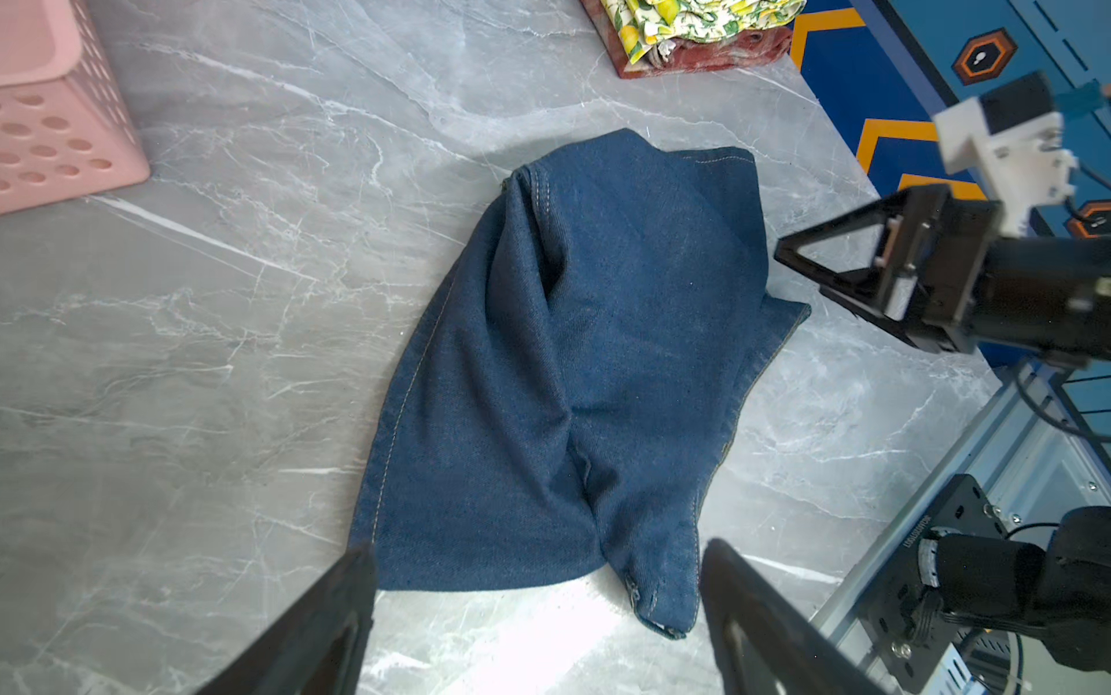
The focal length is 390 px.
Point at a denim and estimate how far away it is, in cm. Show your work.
Location: (603, 329)
Edge pixels: (511, 587), (671, 153)
Apparent span = sqrt((671 - 511)^2 + (587 - 153)^2) = 463 px
Actual span: about 34.1 cm
Distance from the camera = focal length * actual span / apparent span = 390 * 34.1 / 463 = 28.7 cm
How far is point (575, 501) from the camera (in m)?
0.26
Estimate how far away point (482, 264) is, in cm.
27.6
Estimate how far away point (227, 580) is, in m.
0.21
